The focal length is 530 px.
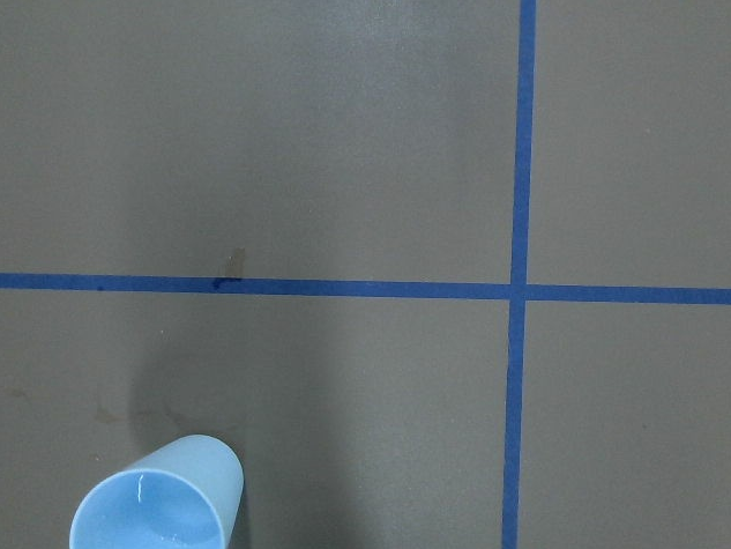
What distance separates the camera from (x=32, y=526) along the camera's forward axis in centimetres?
34.6

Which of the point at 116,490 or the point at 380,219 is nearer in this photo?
the point at 116,490

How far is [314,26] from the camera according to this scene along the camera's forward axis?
0.329 metres

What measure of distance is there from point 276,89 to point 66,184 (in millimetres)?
146

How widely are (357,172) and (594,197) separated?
0.148 m

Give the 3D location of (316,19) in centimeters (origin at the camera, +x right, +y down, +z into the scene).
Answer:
(-3.0, -15.8, 32.9)

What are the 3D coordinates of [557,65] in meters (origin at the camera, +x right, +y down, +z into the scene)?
(0.118, -0.129, 0.328)

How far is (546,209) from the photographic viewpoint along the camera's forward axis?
33.2cm

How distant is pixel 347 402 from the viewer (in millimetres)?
340

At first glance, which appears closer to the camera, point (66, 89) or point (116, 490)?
point (116, 490)

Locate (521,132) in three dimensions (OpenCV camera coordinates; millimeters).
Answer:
(97, -88, 330)

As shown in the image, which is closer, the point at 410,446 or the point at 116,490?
the point at 116,490

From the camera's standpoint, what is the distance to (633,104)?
0.329 m

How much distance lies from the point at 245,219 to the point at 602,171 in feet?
0.737

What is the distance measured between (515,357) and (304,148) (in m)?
0.187

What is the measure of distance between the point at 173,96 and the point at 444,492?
0.995ft

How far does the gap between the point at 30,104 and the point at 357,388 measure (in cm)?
27.3

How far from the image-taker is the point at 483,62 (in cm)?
32.9

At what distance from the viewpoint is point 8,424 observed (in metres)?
0.343

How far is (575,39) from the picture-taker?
12.89 inches

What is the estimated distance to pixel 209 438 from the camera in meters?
0.335
